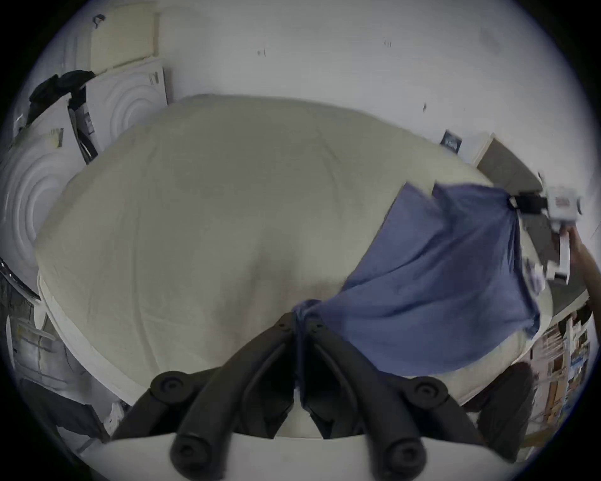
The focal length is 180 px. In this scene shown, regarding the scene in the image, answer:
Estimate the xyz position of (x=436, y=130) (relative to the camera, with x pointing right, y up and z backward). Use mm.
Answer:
(845, 691, -765)

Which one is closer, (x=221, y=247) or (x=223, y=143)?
(x=221, y=247)

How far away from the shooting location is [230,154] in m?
0.299

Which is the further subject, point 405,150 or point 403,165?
point 405,150

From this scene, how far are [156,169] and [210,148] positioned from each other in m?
0.118

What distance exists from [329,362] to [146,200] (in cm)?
31.8

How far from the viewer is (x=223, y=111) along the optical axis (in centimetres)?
48.9

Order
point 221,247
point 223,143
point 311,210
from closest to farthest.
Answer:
point 221,247, point 311,210, point 223,143

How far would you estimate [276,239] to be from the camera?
206mm

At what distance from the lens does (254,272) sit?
0.181 metres

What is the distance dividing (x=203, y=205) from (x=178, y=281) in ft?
0.360

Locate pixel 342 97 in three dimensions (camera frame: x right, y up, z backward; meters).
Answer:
(0.225, 0.771, -0.750)

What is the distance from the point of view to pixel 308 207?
0.792ft

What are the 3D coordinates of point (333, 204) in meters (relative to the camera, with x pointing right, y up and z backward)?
(0.046, 0.051, -0.250)

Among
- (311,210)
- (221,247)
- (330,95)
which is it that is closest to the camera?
(221,247)

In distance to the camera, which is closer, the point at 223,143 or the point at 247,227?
the point at 247,227

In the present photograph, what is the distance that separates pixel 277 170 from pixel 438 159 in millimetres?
719

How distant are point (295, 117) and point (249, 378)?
627 millimetres

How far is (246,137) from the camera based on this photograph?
351mm

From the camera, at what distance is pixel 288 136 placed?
37.5cm

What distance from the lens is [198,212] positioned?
21.2cm

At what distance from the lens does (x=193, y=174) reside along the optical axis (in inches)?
10.06

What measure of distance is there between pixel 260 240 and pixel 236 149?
227mm
